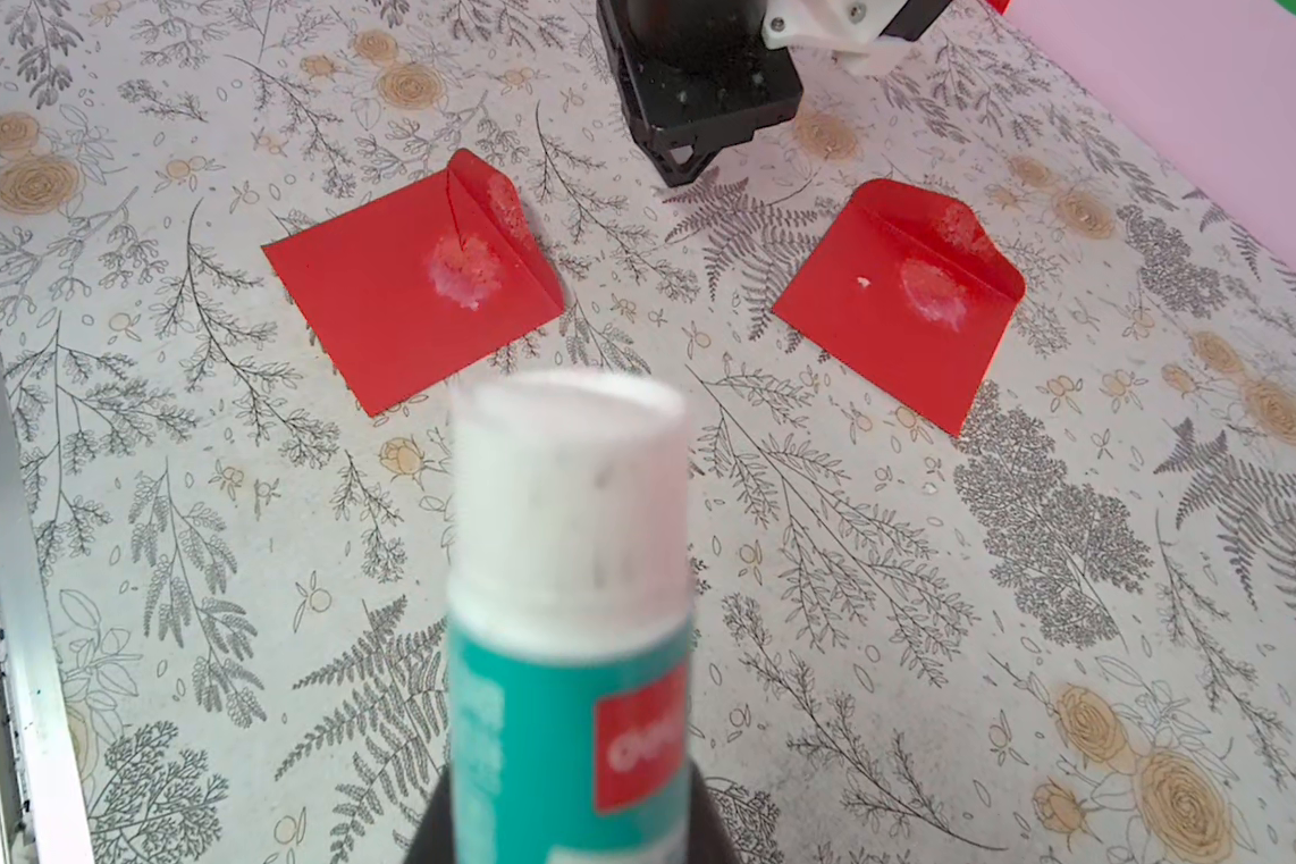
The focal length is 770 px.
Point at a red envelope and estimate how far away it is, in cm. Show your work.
Location: (422, 282)
Edges: (317, 333), (525, 223)
Size in the image = sqrt((525 - 317)^2 + (333 - 223)^2) = 235 px
Actual size: about 11.2 cm
Distance from the camera = focal length * actual size / size in the image = 770 * 11.2 / 235 = 36.7 cm
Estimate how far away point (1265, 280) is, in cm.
46.7
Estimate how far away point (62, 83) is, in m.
0.41
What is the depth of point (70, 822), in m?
0.24
